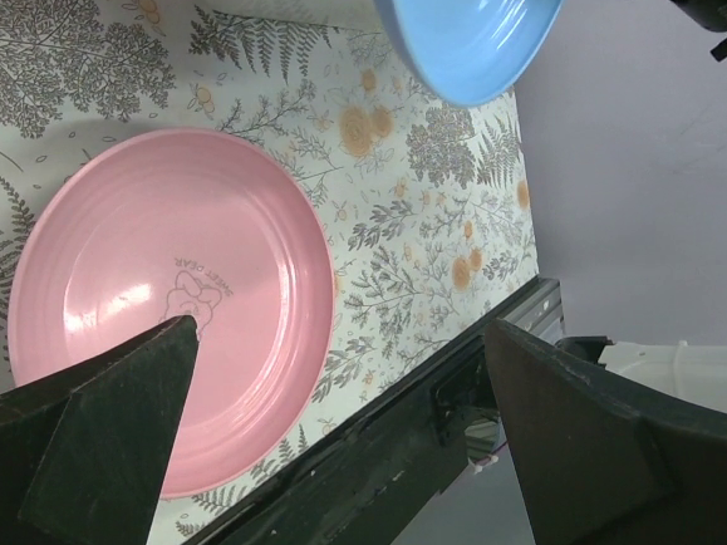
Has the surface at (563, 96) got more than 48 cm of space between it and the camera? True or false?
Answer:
true
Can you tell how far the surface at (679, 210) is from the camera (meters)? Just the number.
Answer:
0.670
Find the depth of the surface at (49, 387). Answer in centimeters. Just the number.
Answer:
8.8
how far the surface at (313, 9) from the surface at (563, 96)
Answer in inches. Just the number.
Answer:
19.6
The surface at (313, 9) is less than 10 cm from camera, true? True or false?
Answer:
false
